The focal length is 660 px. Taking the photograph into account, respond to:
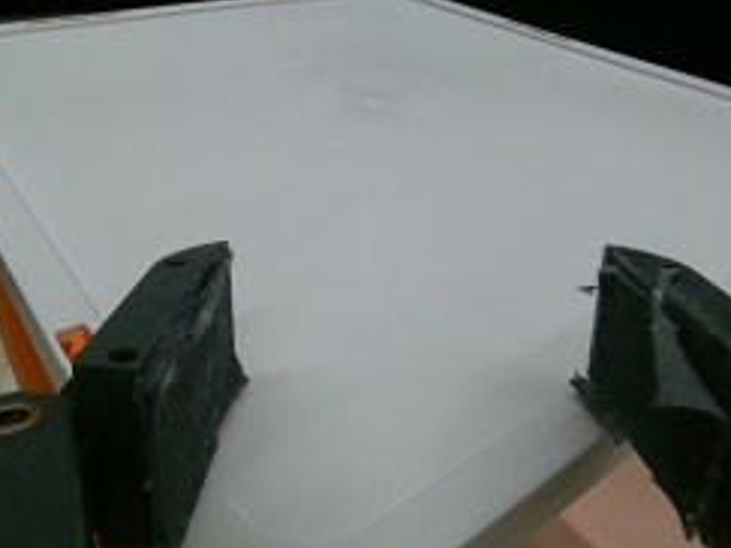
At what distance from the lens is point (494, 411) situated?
8.9 centimetres

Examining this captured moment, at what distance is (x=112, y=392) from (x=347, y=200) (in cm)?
9.5

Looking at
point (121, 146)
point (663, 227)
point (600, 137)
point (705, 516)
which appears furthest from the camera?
point (600, 137)

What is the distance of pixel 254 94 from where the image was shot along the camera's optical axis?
0.681 feet

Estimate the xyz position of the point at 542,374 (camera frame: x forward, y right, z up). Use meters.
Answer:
(0.095, 0.026, -0.015)

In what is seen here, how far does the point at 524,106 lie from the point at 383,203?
83 millimetres

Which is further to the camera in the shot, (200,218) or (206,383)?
(200,218)

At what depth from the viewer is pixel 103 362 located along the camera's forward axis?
0.066 meters

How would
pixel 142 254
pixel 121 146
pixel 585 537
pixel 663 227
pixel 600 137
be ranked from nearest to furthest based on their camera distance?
1. pixel 142 254
2. pixel 663 227
3. pixel 121 146
4. pixel 600 137
5. pixel 585 537

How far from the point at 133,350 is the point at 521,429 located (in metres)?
0.050

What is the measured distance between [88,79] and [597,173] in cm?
15.9

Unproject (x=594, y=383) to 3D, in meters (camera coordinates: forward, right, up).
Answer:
(0.093, 0.032, -0.016)

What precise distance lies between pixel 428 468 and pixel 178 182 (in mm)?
102

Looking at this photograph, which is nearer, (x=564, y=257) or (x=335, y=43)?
(x=564, y=257)

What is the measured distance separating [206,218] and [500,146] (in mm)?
90

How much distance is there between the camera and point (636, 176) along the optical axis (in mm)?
172

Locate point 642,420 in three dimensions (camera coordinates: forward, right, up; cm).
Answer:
(8.0, 3.4, -1.8)

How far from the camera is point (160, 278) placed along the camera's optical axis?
84mm

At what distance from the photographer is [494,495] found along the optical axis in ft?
0.250

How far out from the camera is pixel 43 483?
5.6 centimetres

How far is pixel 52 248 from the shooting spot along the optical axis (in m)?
0.112

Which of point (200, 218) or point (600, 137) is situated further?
point (600, 137)

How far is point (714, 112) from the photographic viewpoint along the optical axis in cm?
21.1
